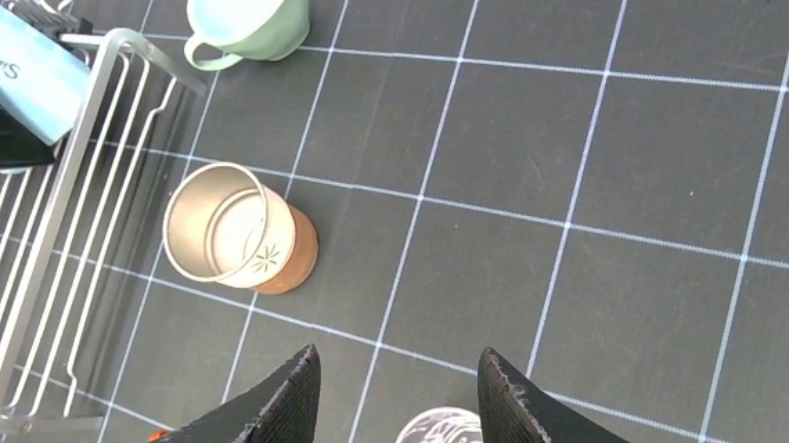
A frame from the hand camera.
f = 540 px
For alignment with the mug at (247, 6), what lateral step should the arm take? Give it in centimeters. 13 cm to the left
Estimate depth: the mug at (247, 6). Give it in centimeters. about 43 cm
